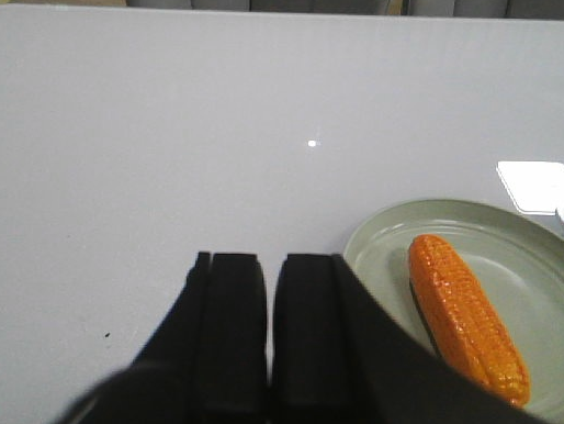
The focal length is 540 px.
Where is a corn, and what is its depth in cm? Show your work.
Pixel: (473, 341)
Edges: (435, 341), (493, 307)
Apparent span = √((493 − 435)² + (341 − 307)²) = 67 px
Physical span ≈ 4.3 cm
Distance = focal length × physical span / apparent span = 540 × 4.3 / 67 = 34.7 cm
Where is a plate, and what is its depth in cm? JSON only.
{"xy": [556, 302], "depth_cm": 40.4}
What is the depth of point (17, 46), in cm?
69.8
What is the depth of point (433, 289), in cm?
37.1
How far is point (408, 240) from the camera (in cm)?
44.7
